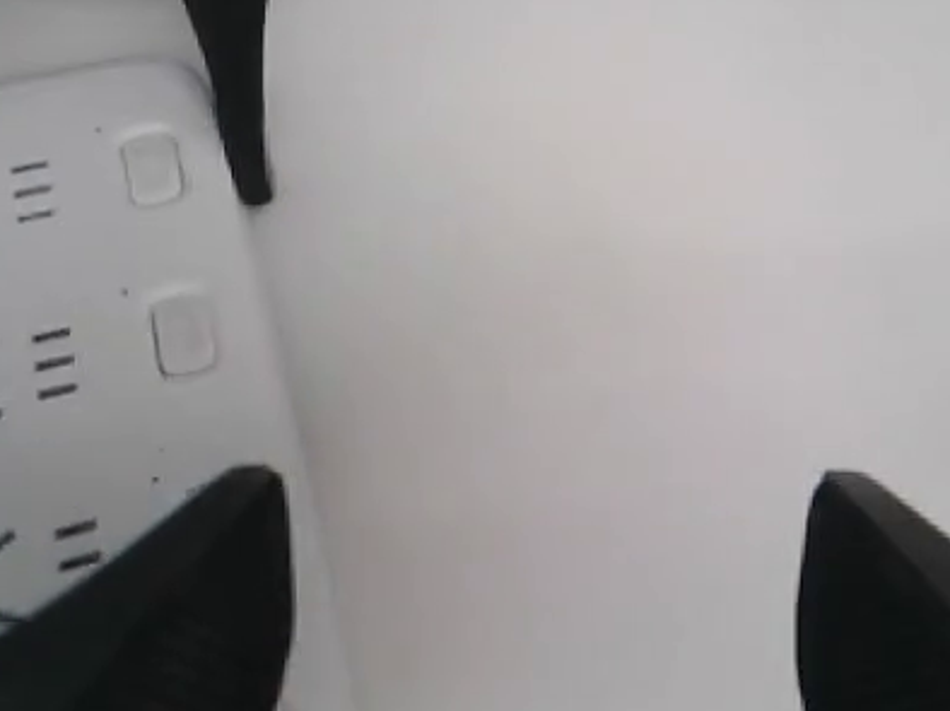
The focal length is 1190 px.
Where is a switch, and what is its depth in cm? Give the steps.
Location: (182, 319)
Opposite edges: (156, 339), (216, 331)
Span in pixels = sqrt((216 - 156)^2 + (339 - 331)^2) = 61 px
Physical span: about 1.2 cm
Depth = focal length * physical span / span in pixels = 1190 * 1.2 / 61 = 23.4 cm
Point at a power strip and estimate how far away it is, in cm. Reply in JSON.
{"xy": [85, 333], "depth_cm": 24.4}
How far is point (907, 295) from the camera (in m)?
0.284
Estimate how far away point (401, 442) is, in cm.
26.5
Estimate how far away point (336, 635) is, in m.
0.242
